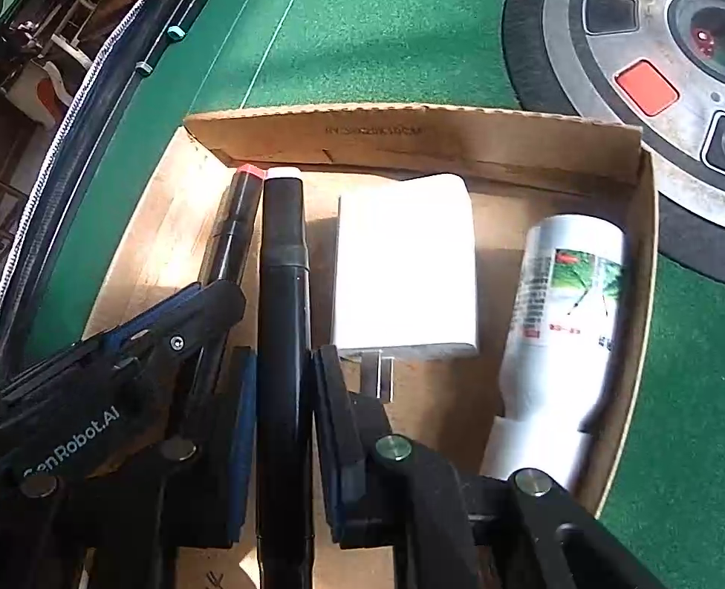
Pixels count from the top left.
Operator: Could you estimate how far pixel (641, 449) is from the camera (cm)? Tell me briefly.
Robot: The distance between the lens and pixel (641, 449) is 12.3 centimeters.
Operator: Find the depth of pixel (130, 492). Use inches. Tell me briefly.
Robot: The camera sees pixel (130, 492) at a depth of 2.5 inches.
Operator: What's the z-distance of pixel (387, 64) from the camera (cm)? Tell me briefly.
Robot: Looking through the camera, pixel (387, 64) is about 20.7 centimeters away.
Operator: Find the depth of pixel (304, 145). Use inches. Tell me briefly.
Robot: Pixel (304, 145) sits 7.4 inches from the camera.
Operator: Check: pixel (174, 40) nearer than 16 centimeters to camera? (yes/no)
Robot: No
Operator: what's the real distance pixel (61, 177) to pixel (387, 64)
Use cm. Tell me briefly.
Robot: Pixel (387, 64) lies at a distance from pixel (61, 177) of about 28.0 centimeters.
